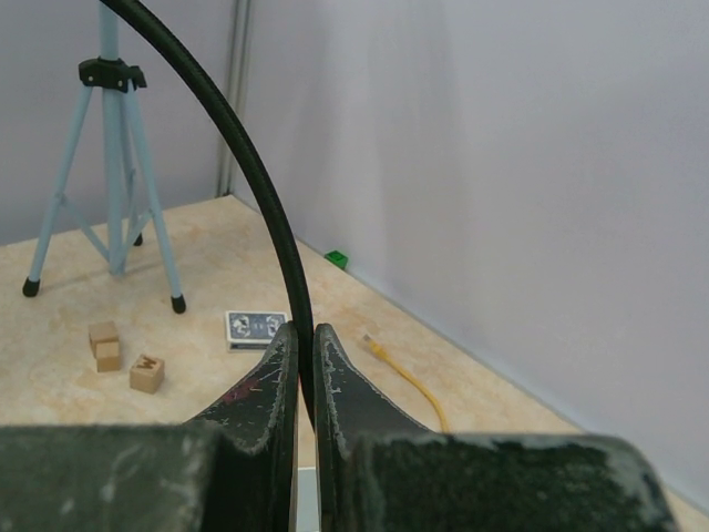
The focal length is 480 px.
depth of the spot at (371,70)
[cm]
76.4 cm

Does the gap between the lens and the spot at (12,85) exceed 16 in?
yes

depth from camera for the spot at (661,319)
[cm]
60.7 cm

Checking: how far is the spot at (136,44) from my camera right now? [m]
0.765 m

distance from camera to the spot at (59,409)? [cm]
49.7 cm

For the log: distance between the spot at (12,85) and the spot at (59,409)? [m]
0.475 m

